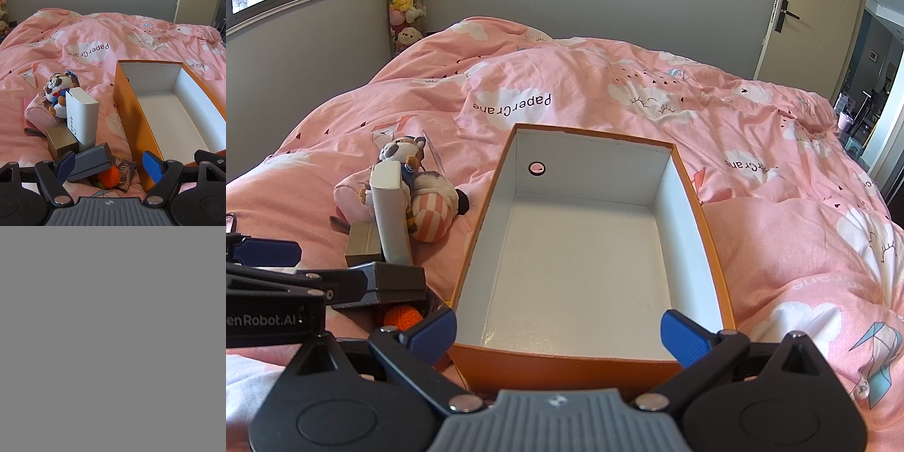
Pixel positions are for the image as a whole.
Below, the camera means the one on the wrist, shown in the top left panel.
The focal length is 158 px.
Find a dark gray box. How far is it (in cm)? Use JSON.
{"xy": [90, 161], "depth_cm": 22.5}
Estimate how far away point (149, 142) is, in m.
0.252
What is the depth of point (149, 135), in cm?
25.2
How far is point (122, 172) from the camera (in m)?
0.292
